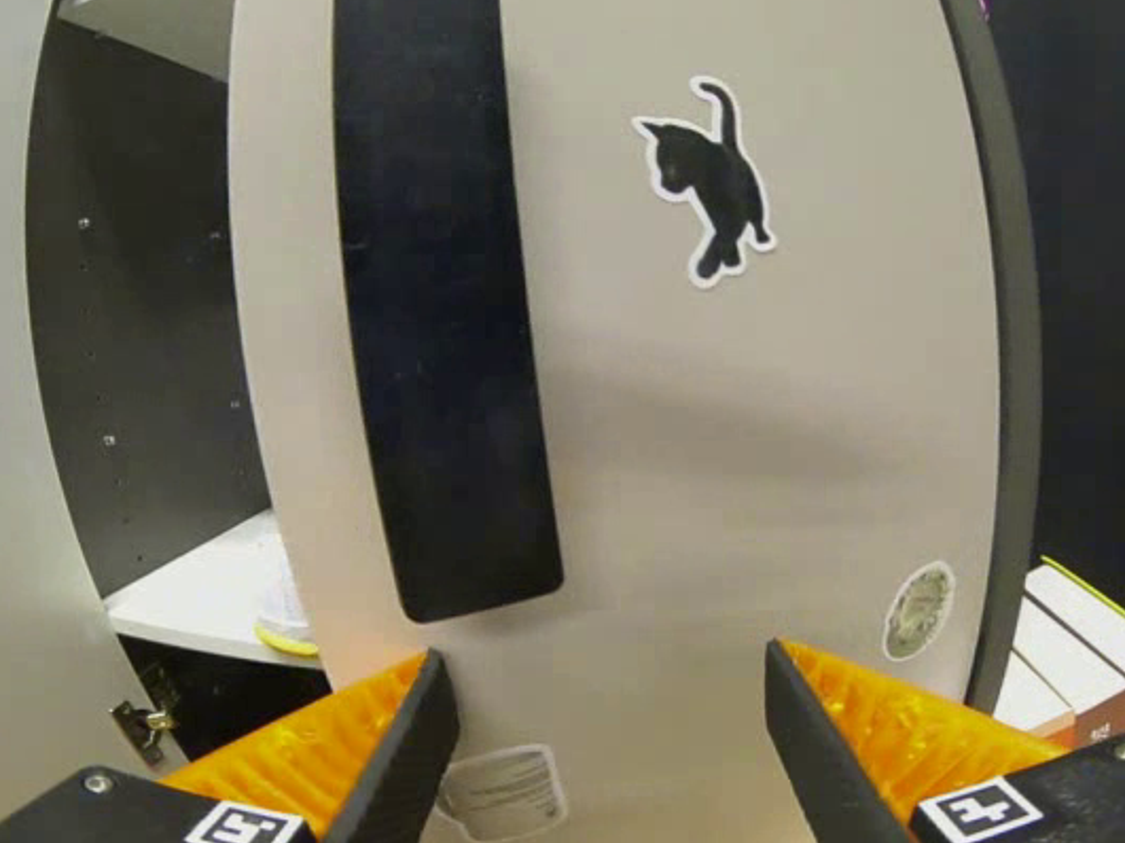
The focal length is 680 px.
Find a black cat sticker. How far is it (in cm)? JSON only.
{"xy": [708, 178], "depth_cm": 15.8}
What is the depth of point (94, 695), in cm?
26.9
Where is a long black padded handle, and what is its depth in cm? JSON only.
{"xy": [439, 261], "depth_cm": 12.6}
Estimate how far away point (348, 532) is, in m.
0.129
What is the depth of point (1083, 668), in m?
0.267
